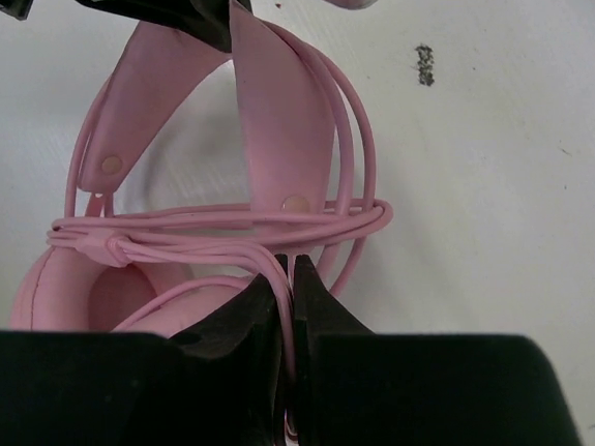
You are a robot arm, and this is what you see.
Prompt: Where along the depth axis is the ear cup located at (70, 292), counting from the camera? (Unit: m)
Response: about 0.187 m

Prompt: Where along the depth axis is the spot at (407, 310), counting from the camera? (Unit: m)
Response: about 0.286 m

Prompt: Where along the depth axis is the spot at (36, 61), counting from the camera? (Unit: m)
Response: about 0.281 m

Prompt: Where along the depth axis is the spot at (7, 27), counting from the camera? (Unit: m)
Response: about 0.280 m

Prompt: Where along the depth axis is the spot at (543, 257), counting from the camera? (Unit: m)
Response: about 0.283 m

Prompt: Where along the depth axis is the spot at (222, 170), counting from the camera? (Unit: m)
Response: about 0.283 m

